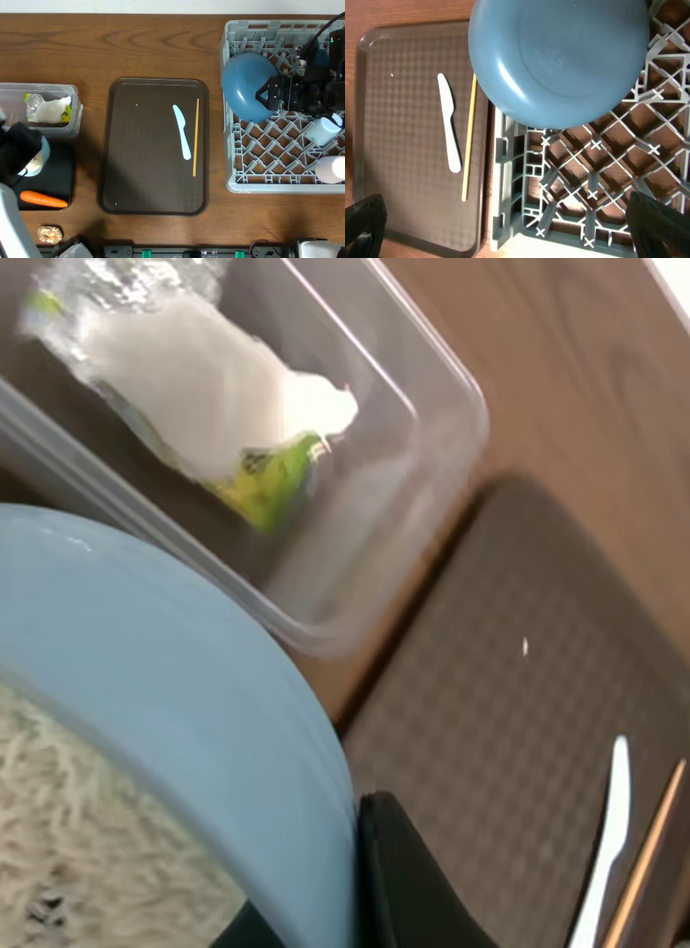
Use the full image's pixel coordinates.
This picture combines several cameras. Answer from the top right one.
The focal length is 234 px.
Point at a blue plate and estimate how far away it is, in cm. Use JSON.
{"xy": [560, 58], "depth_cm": 22.0}
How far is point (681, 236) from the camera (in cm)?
6.5
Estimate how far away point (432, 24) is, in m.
0.41
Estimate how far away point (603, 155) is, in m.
0.32
